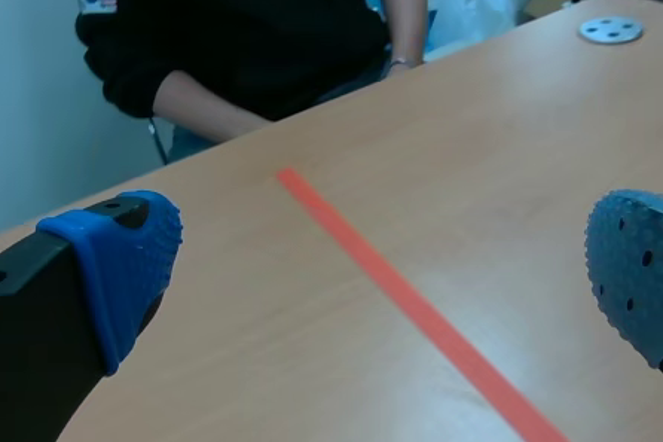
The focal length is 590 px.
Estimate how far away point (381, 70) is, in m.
0.981
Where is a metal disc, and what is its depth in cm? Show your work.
Pixel: (611, 29)
Endpoints: (579, 30), (642, 30)
Size in pixels = 642 - 579 = 63 px
Physical size ≈ 7.5 cm
Depth = focal length × physical size / size in pixels = 590 × 7.5 / 63 = 70.2 cm
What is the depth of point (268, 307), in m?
0.437
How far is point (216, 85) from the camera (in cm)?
87.9
